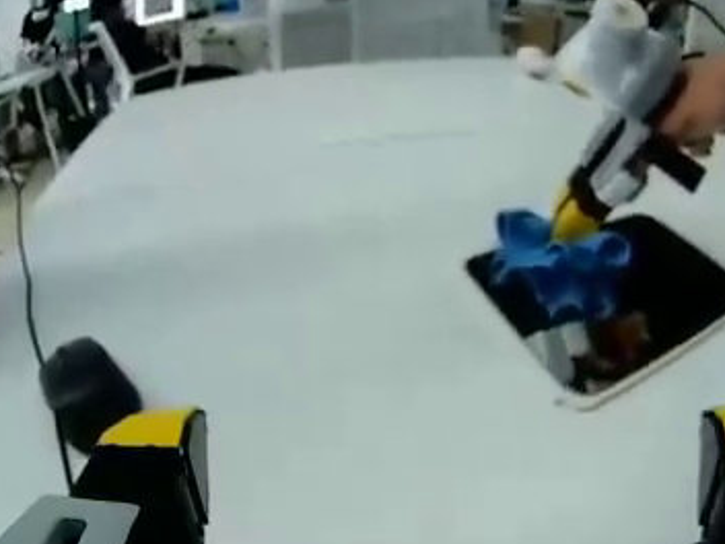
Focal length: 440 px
Which is nearer to the camera, would you say: the spot at pixel (293,532) or the spot at pixel (423,343)? Tell me briefly.
=> The closer one is the spot at pixel (293,532).
what is distance of the spot at pixel (596,186) to the camera
Tell me briefly.
=> Estimated at 28.5 cm.
the spot at pixel (480,536) further than 7 cm from cam
=> yes
How far back from the lens is the spot at pixel (522,306)? Tell me briefly.
=> It's 30.1 cm away.
